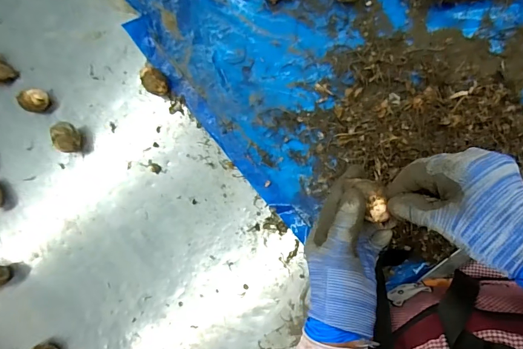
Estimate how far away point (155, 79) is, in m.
0.536
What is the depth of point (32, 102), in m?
0.548
